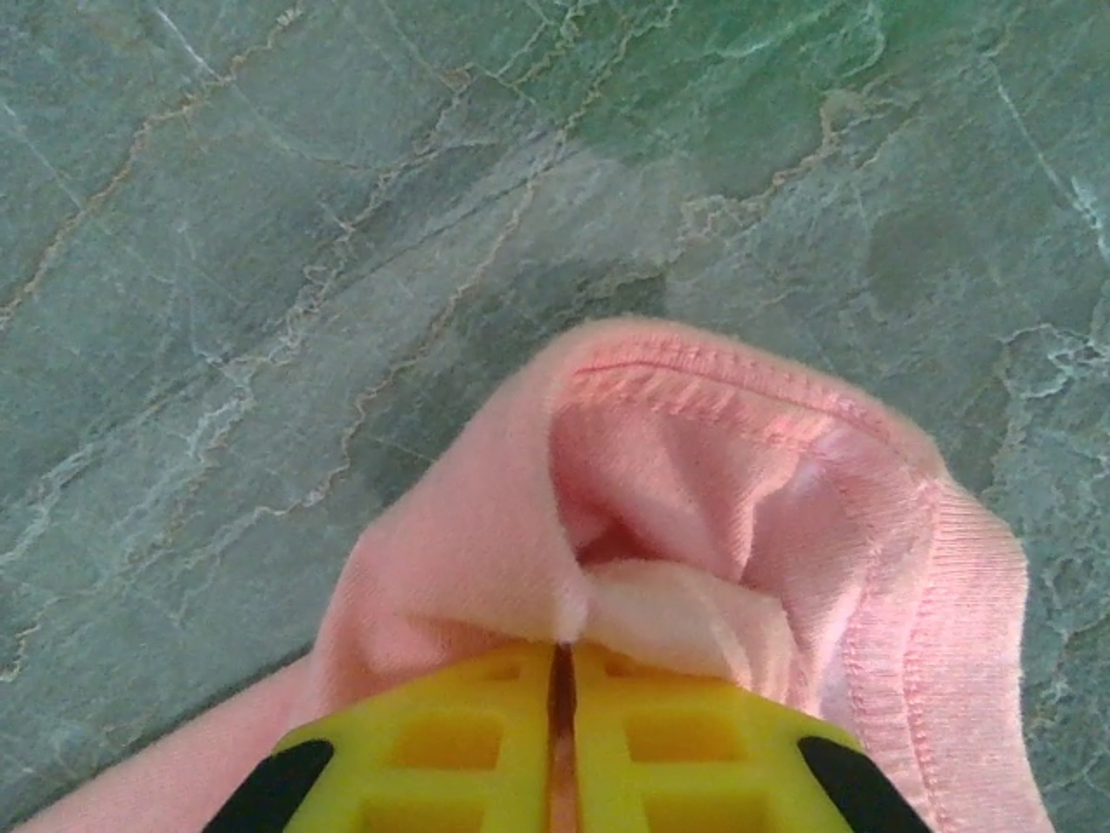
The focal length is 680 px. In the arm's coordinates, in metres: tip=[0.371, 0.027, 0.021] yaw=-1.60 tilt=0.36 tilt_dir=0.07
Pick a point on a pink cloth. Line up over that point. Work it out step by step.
Pink cloth: at (672, 495)
Going straight down, the gripper lands at: (566, 647)
Gap right in the image ~ 0.014 m
Gap up in the image ~ 0.024 m
Image right, in the arm's axes = (cos(yaw), sin(yaw)) = (cos(-1.60), sin(-1.60)) = (-0.029, -1.000)
Image up, in the arm's axes = (-sin(yaw), cos(yaw)) = (1.000, -0.029)
Move = gap right * image right + gap up * image up = 0.014 * (-0.029, -1.000) + 0.024 * (1.000, -0.029) = (0.024, -0.015) m
Target = tip + move = (0.371, 0.027) + (0.024, -0.015) = (0.395, 0.012) m
Length of the move = sqrt(0.024**2 + (-0.015)**2) = 0.028 m
Lined up before moving (within 0.02 m)? 0.028 >= 0.02, so no
